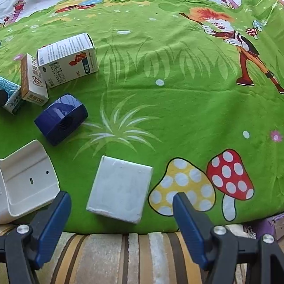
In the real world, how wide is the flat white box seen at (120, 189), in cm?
Roughly 4.0 cm.

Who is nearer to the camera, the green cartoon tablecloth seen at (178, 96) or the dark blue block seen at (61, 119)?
Should be the dark blue block.

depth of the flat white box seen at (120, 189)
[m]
Its depth is about 0.126 m.

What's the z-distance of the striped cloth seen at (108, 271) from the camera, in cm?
9.6 cm, roughly.

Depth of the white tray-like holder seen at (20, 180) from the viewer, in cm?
Estimated at 16.4 cm.

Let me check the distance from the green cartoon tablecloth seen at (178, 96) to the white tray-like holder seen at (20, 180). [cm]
approx 19.7 cm

